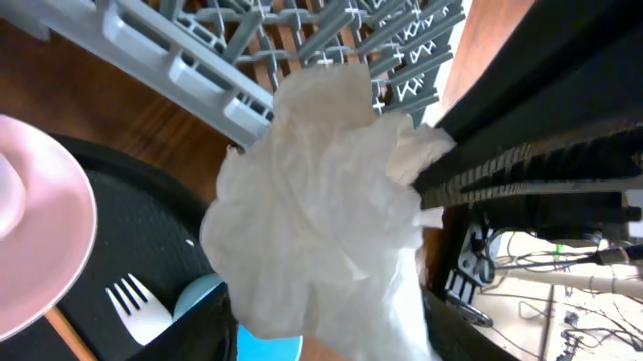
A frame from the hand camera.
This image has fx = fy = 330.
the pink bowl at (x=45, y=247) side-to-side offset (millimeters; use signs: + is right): -170
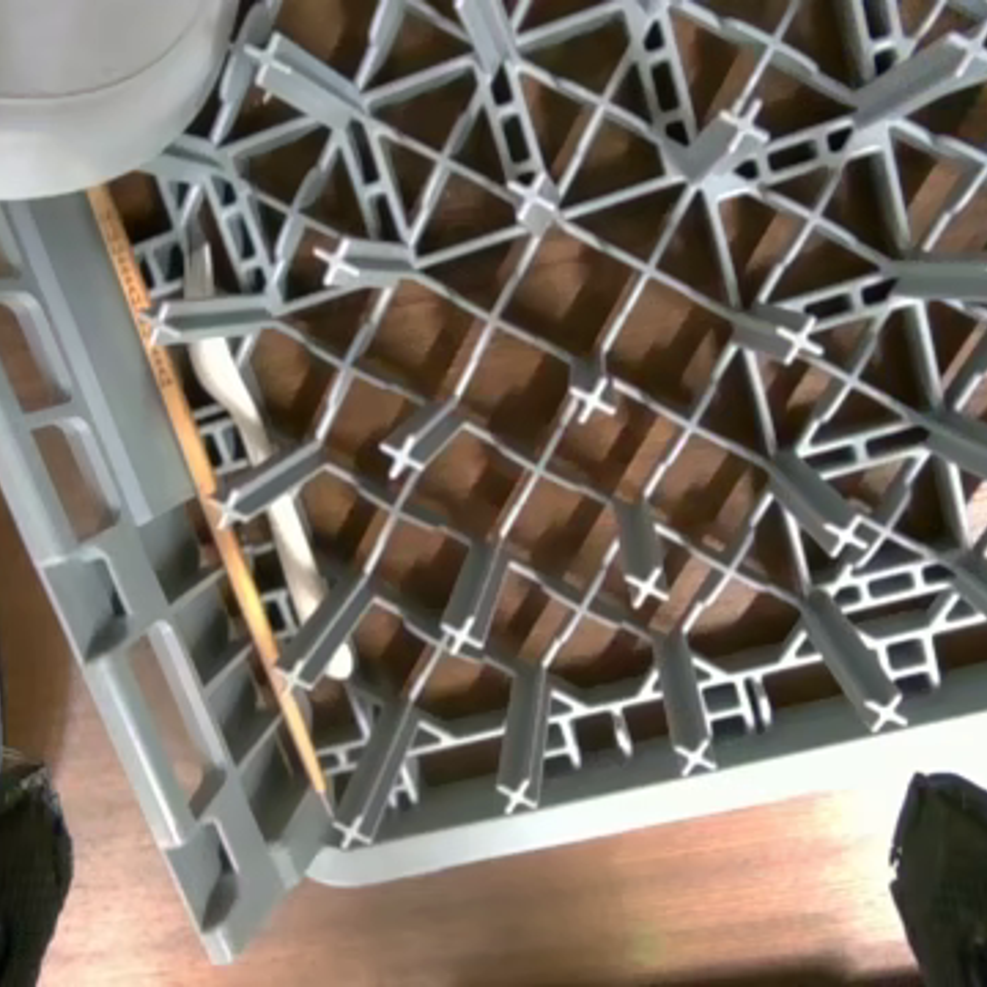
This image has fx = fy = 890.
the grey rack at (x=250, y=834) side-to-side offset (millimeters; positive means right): -81
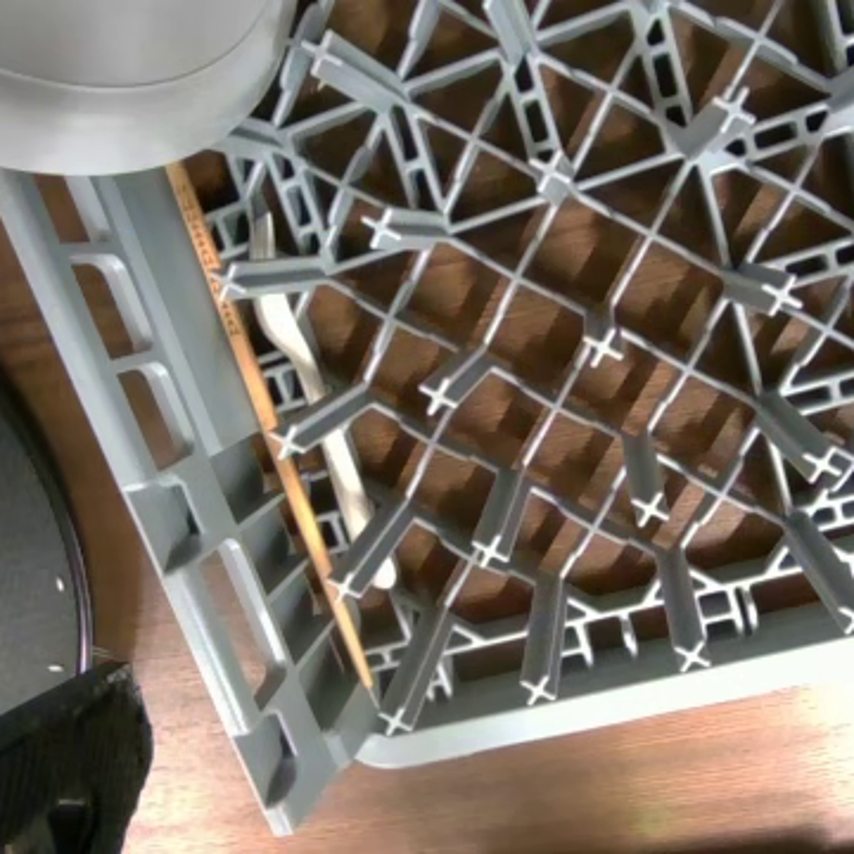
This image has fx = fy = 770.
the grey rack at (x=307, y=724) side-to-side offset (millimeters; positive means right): -81
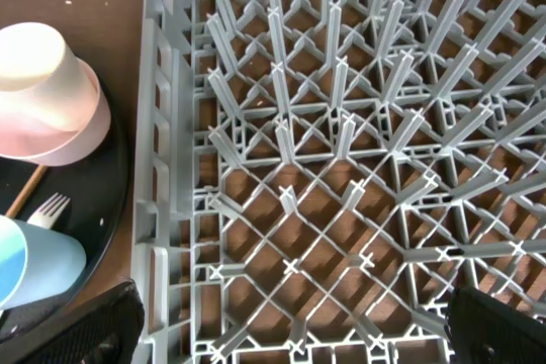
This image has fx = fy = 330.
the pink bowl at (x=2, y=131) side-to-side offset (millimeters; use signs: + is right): -296
